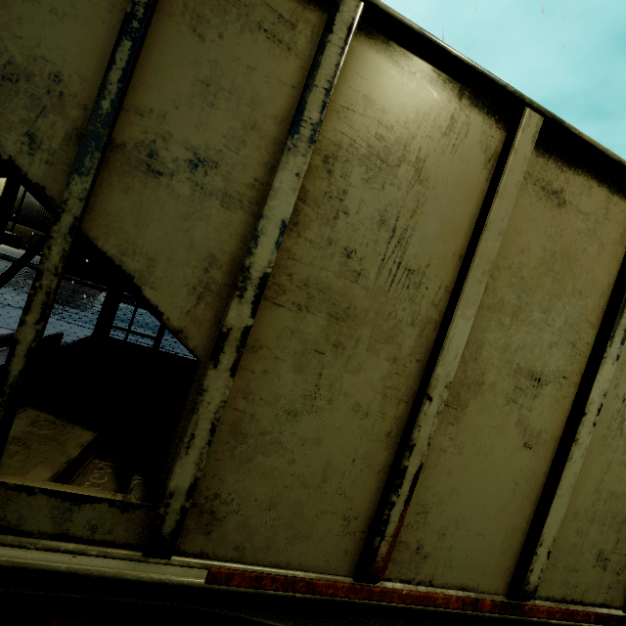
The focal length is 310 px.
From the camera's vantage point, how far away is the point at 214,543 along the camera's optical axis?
160 cm

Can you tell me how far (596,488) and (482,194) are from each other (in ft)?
7.25

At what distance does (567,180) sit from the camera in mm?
1928

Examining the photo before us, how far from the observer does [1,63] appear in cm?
124

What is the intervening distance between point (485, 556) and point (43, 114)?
335 centimetres

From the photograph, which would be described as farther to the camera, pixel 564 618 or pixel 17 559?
pixel 564 618

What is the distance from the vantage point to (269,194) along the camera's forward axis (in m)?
1.45

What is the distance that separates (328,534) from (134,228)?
6.15 feet

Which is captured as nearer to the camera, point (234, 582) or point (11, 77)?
point (11, 77)

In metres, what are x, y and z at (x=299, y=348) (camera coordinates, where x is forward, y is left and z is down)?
(1.62, 0.07, 0.19)

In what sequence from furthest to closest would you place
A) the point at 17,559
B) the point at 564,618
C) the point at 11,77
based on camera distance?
the point at 564,618
the point at 17,559
the point at 11,77

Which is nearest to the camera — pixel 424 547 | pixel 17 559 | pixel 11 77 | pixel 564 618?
pixel 11 77

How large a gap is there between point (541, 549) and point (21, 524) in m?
2.91

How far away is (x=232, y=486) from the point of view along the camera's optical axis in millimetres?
1601

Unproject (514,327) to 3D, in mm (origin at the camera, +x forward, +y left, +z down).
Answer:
(1927, -1243, 87)

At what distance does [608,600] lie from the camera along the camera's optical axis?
2.33m

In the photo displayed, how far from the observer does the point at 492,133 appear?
1779 millimetres

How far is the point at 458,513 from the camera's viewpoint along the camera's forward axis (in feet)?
6.38

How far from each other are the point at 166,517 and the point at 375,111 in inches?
88.1

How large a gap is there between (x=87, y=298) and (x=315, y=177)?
708 inches

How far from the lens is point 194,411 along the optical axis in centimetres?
145

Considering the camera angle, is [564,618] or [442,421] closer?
[442,421]

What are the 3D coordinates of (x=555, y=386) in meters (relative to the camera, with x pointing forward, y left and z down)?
(2.04, -1.58, 0.48)
